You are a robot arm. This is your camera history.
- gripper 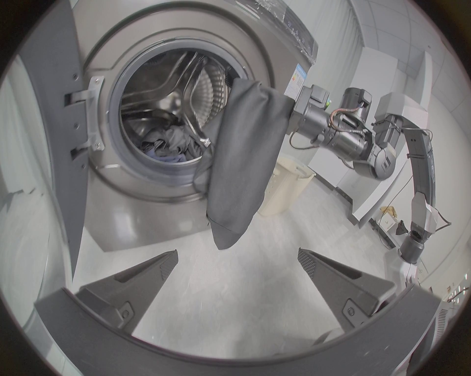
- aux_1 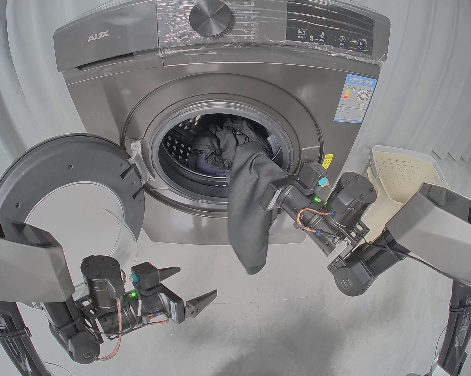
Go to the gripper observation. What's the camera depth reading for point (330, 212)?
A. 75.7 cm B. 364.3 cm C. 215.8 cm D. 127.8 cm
D.
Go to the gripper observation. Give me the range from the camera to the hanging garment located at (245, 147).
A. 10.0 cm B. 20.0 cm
B.
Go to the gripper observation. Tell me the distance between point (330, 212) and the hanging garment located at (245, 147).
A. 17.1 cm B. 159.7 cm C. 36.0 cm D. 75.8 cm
B.
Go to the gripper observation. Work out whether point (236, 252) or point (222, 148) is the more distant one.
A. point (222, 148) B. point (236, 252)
B.
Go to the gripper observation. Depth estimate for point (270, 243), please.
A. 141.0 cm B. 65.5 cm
B.
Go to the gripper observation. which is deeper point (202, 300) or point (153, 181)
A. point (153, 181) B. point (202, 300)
B.
